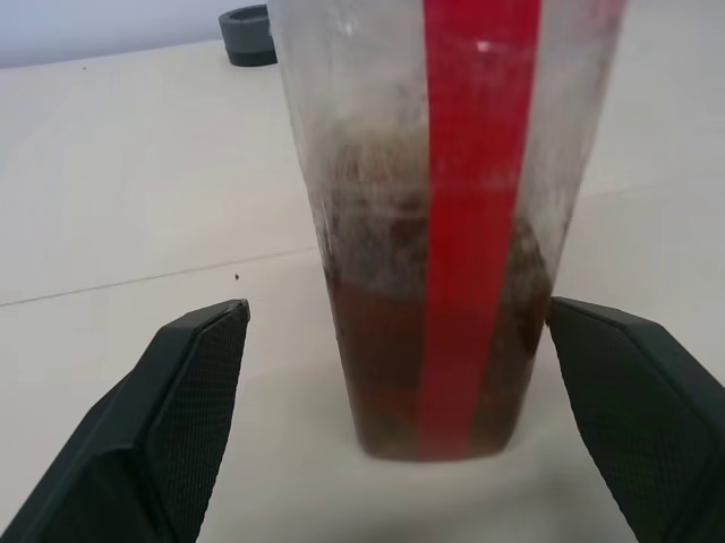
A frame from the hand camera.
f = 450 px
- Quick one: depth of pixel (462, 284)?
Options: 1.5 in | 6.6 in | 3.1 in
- 3.1 in
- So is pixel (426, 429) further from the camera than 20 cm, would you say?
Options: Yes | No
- No
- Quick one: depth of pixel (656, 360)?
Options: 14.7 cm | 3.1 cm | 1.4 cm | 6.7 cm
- 6.7 cm
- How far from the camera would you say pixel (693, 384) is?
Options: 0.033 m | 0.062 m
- 0.062 m
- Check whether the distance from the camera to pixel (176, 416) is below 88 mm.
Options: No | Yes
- Yes
